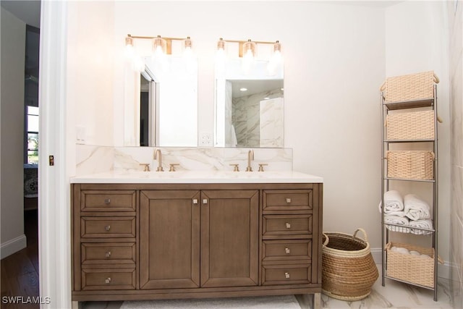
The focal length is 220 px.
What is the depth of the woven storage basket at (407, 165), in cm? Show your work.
Edge pixels: (386, 165), (433, 165)
Actual size ~ 34.3 cm
Size in pixels = 433 - 386 = 47 px
Depth = focal length * actual size / size in pixels = 220 * 34.3 / 47 = 160.6 cm
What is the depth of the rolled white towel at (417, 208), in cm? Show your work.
Edge pixels: (403, 208), (430, 208)
Actual size ~ 19.0 cm
Size in pixels = 430 - 403 = 27 px
Depth = focal length * actual size / size in pixels = 220 * 19.0 / 27 = 154.8 cm
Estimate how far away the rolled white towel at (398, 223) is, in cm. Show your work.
Edge pixels: (384, 220), (409, 224)
Actual size ~ 18.4 cm
Size in pixels = sqrt((409 - 384)**2 + (224 - 220)**2) = 25 px
Depth = focal length * actual size / size in pixels = 220 * 18.4 / 25 = 161.9 cm
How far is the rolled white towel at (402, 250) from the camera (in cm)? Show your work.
Edge pixels: (394, 250), (409, 252)
Actual size ~ 11.5 cm
Size in pixels = sqrt((409 - 394)**2 + (252 - 250)**2) = 15 px
Depth = focal length * actual size / size in pixels = 220 * 11.5 / 15 = 168.7 cm
